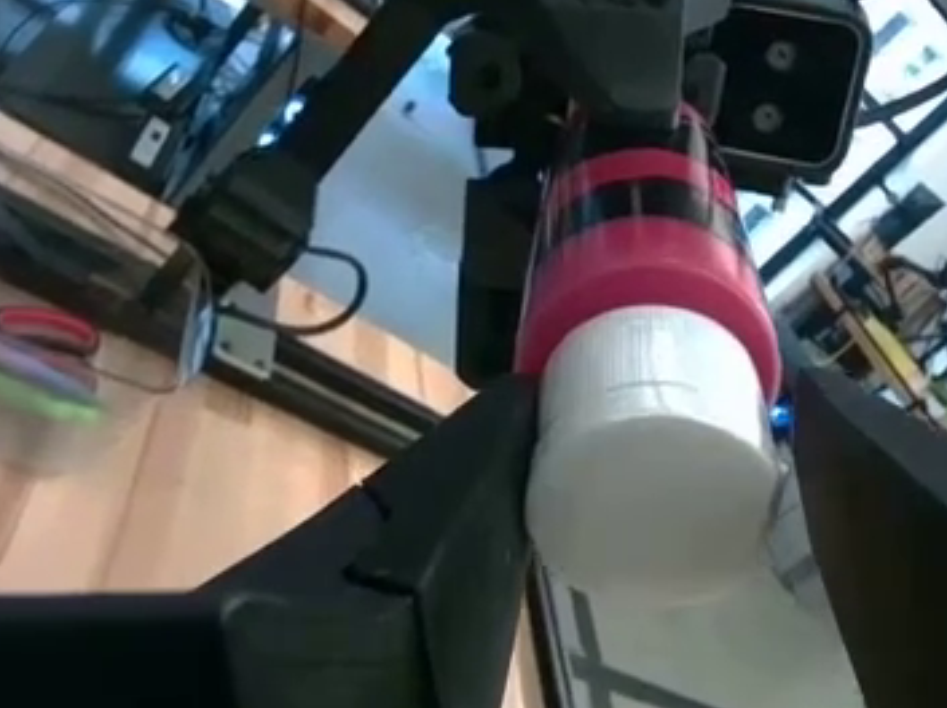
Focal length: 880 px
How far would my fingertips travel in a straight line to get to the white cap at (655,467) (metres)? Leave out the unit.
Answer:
0.020
